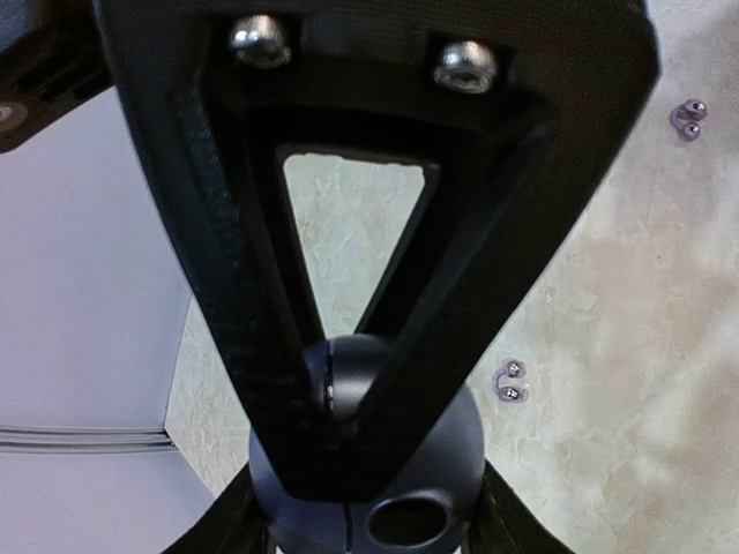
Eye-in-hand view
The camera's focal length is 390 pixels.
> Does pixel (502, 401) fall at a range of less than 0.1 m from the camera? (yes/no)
No
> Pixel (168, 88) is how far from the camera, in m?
Looks like 0.033 m.
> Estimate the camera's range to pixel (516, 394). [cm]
Close to 25.4 cm.
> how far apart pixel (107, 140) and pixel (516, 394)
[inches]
It comes to 21.6 in.
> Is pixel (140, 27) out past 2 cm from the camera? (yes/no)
Yes
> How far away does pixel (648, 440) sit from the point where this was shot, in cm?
19.1 cm, roughly.
